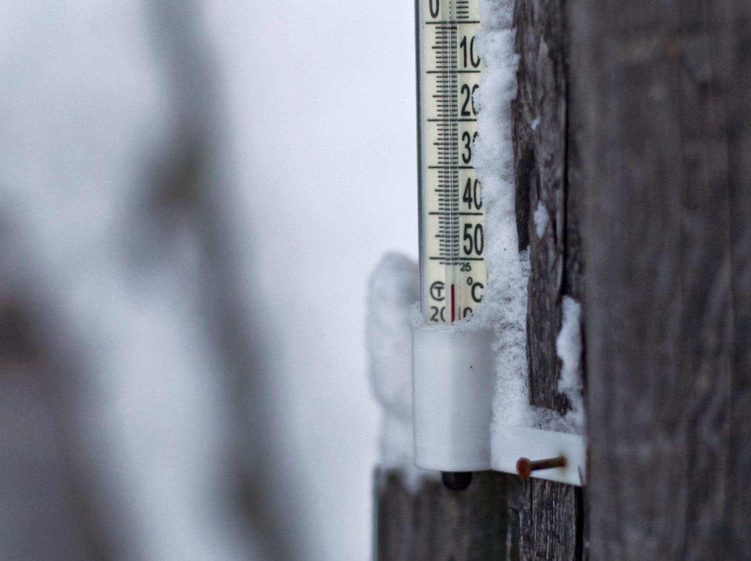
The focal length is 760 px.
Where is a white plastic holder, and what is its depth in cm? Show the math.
Location: (453, 397)
Endpoints: (451, 330), (454, 471)
Size in the image = √((454 - 451)² + (471 - 330)²) = 141 px
True size ≈ 3.7 cm
Depth = focal length · true size / size in the image = 760 · 3.7 / 141 = 19.9 cm
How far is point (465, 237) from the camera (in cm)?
20.5
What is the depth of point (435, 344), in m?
0.199
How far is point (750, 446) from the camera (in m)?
0.146
